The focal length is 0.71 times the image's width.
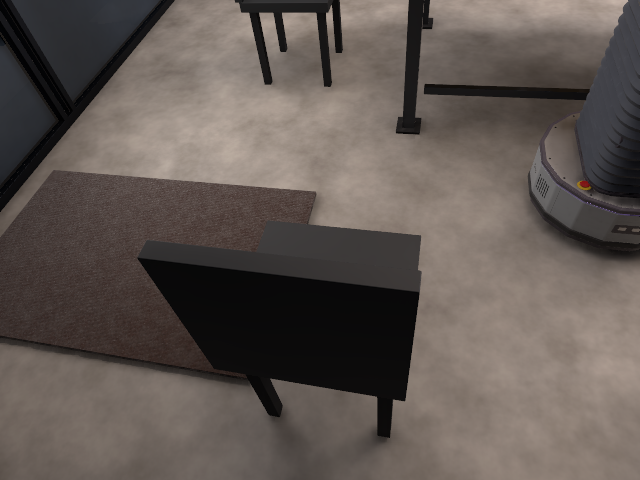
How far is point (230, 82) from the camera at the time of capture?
278.4 centimetres

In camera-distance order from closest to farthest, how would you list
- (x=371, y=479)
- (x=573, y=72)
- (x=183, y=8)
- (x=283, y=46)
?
(x=371, y=479) < (x=573, y=72) < (x=283, y=46) < (x=183, y=8)

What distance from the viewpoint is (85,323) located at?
1.788 m

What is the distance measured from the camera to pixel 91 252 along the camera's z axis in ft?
6.600

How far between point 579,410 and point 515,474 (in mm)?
298

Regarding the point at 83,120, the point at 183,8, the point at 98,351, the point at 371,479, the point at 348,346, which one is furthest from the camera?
the point at 183,8

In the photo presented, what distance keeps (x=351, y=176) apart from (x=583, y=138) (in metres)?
0.959

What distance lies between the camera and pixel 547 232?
187.3cm

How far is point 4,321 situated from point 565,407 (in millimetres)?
2068

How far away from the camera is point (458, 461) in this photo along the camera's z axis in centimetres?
138.6

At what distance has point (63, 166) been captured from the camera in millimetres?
2444

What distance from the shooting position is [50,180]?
2.340 meters

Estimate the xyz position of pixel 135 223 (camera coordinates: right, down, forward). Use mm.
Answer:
(-837, -75, 2094)

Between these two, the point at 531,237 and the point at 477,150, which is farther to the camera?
the point at 477,150

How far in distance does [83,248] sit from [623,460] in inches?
83.88

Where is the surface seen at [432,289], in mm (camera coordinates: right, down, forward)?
(429, 189, 1761)

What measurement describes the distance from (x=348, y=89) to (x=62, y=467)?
2187mm

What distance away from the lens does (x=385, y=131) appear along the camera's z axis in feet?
7.748

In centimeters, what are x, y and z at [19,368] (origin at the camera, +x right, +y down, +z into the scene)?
(-112.4, 48.1, 172.7)

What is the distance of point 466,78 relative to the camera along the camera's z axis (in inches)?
101.34

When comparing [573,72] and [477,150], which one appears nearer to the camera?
[477,150]

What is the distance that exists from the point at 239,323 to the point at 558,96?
190.9cm

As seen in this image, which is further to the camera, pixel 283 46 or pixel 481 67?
pixel 283 46
